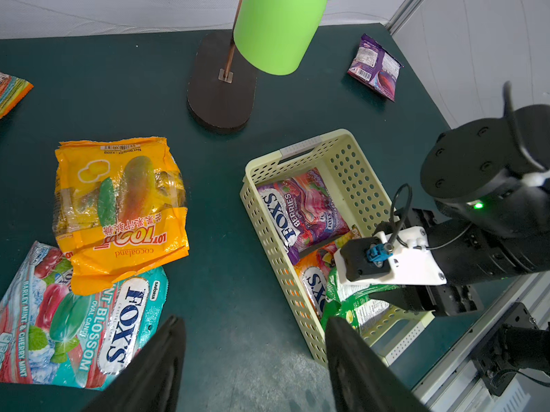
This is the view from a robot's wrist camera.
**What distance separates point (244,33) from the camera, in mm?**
About 224 millimetres.

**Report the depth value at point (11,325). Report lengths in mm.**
About 223 millimetres from the camera.

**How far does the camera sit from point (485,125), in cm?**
About 18.2 centimetres from the camera.

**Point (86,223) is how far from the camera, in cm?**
25.2 centimetres or so.

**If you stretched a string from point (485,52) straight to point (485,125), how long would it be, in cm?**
That's roughly 61.9 centimetres.

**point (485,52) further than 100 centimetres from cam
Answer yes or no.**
No

